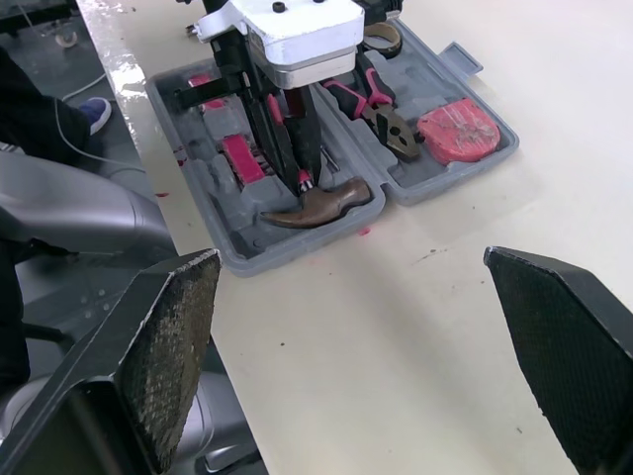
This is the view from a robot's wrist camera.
dist the spot at pixel 168,218 to the spot at pixel 386,162, in m?

0.161 m

Along the viewing direction, how far away is the spot at pixel 386,162, in m?

0.286 m

what is distance of the spot at pixel 168,218 to the camera
Use m.

0.271 m

Give me the range from the camera to the spot at pixel 217,192. Use m.

0.269 m

How far is the spot at pixel 16,209 from me, looking through this camera, in m?

0.344 m

Please determine how far apart the spot at pixel 440,387 and the spot at pixel 286,162 are. Use m.

0.167 m

